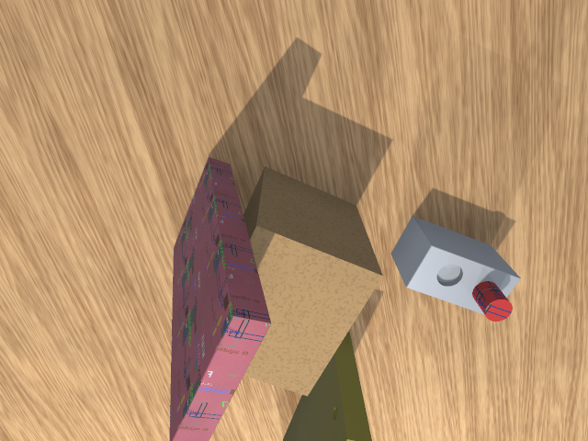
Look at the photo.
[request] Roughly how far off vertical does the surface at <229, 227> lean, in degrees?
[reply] 0
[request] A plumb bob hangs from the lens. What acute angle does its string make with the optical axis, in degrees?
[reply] 25
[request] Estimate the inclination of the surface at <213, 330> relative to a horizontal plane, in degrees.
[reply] 77
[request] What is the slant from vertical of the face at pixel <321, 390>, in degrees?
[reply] 0
